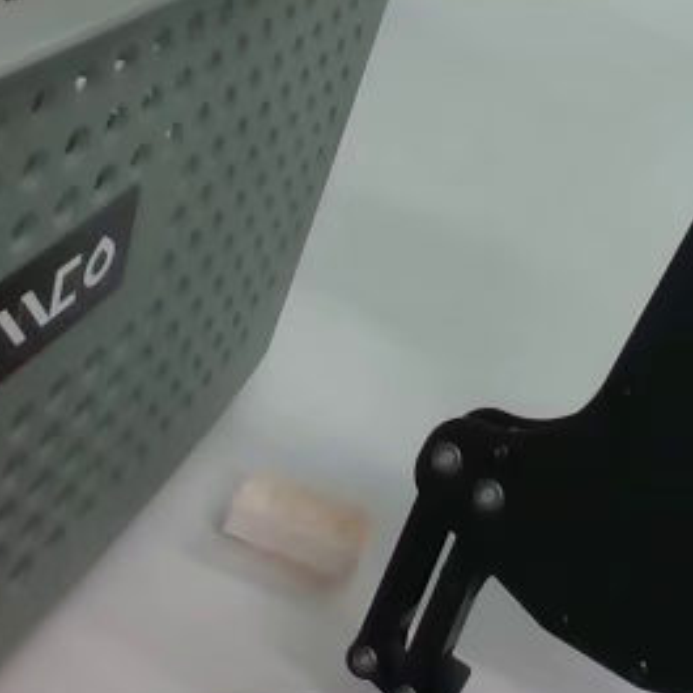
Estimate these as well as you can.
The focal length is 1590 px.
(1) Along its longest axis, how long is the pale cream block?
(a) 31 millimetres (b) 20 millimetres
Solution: a
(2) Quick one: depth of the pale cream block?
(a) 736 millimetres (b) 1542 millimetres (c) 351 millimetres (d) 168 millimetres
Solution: c
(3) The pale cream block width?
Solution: 18 millimetres.
